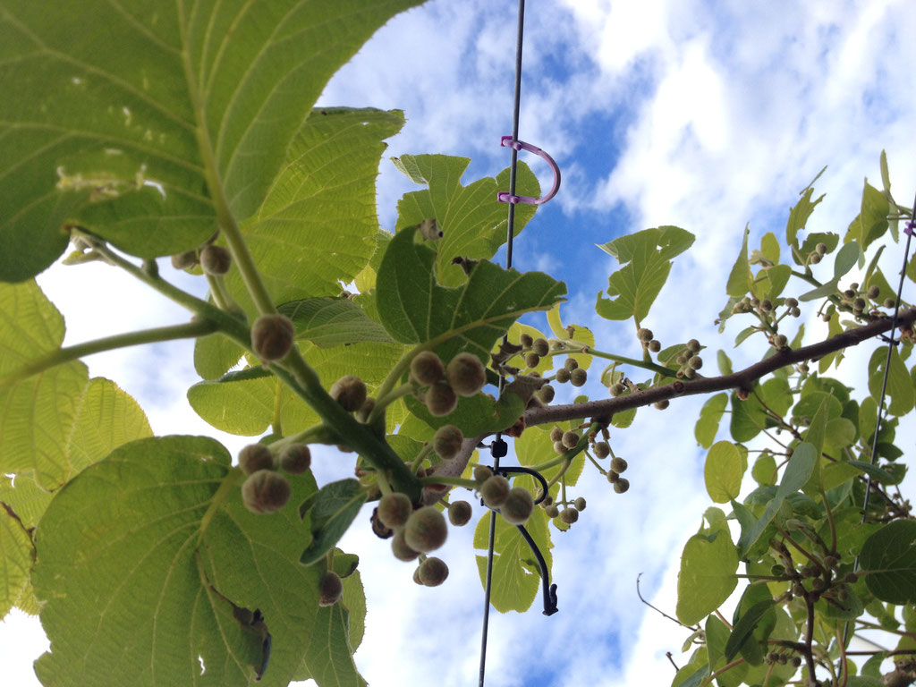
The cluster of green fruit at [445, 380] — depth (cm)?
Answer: Roughly 36.3 centimeters
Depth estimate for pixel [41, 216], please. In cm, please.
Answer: Roughly 32.9 centimeters
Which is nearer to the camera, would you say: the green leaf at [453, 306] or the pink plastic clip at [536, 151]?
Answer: The green leaf
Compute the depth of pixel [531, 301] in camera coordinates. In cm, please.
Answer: Roughly 38.5 centimeters
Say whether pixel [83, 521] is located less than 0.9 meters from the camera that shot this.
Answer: Yes
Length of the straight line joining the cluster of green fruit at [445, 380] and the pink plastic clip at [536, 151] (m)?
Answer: Roughly 0.255 meters
